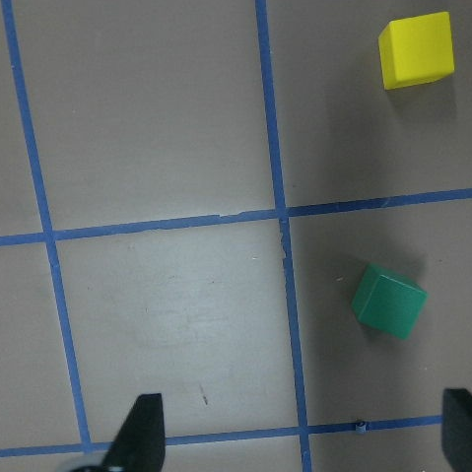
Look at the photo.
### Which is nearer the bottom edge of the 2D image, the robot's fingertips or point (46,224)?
The robot's fingertips are nearer the bottom of the 2D image than point (46,224).

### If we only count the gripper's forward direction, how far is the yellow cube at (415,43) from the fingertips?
Close to 9.6 inches.

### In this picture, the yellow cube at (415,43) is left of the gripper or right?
Looks like right.

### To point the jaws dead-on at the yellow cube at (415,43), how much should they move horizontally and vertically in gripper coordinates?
It's 4.4 inches right and 7.6 inches up.

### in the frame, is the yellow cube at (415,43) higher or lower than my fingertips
The yellow cube at (415,43) is higher in the frame.

